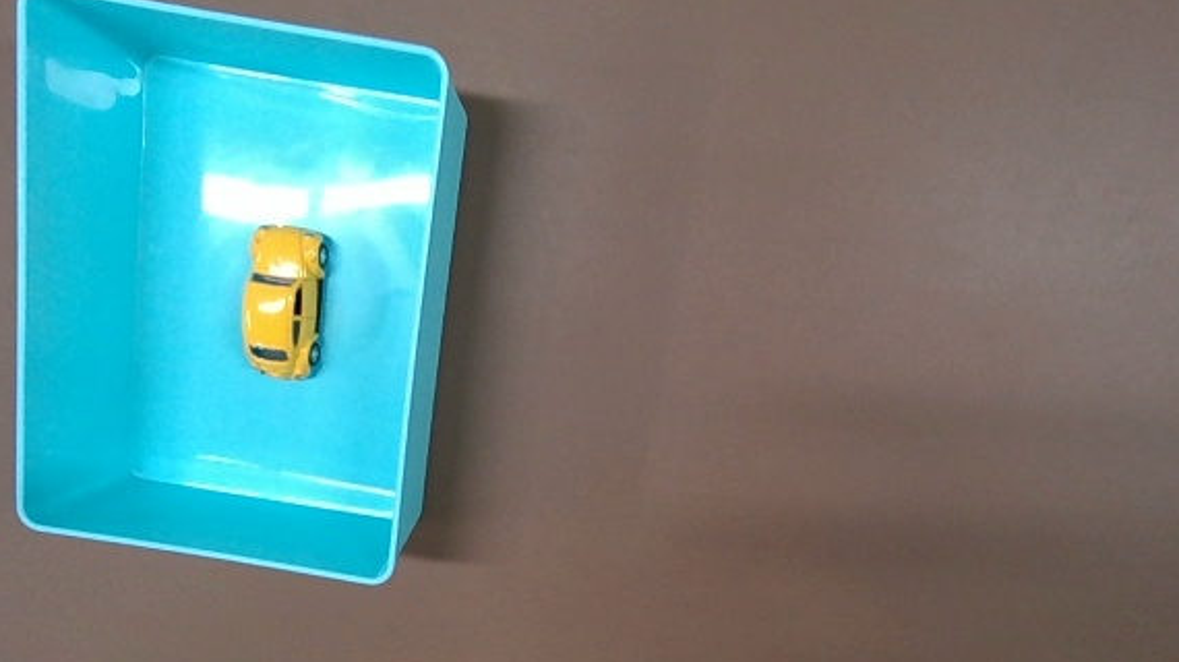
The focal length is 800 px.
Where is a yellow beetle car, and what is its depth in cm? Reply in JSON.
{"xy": [284, 288], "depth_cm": 53.4}
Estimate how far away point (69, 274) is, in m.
0.51
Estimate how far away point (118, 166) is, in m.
0.53
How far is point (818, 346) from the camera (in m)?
0.57
